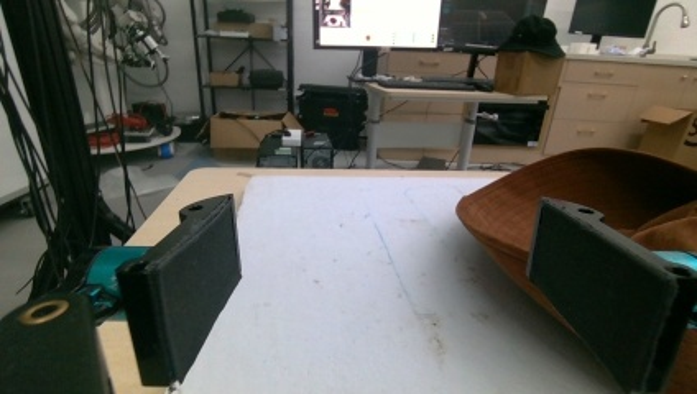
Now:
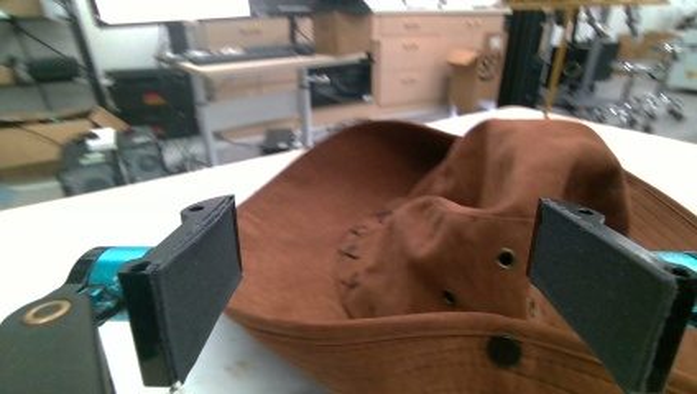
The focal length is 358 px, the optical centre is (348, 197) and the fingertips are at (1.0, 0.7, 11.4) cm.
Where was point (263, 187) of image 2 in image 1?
[483, 188]
